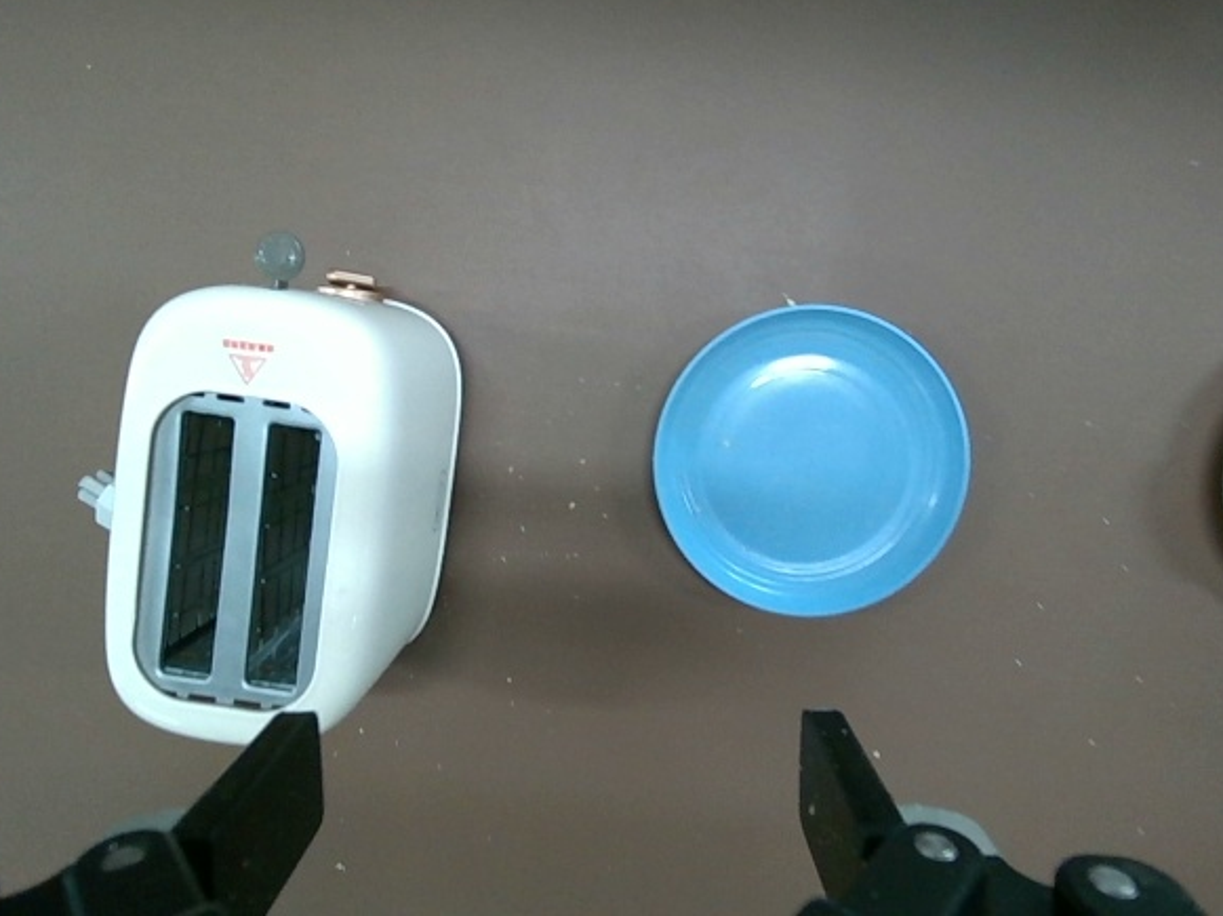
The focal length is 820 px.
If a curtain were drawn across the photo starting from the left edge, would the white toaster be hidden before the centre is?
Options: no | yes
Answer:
yes
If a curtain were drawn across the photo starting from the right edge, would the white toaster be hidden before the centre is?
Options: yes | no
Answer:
no
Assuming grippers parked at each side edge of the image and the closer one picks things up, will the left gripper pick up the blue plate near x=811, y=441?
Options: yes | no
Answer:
no
